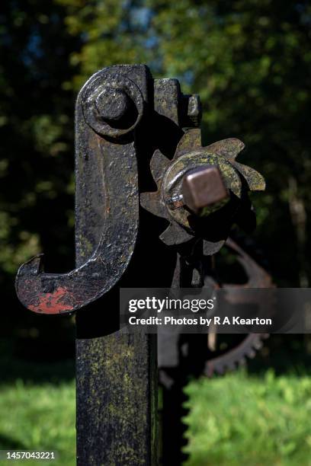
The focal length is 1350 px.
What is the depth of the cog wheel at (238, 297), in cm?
244.6
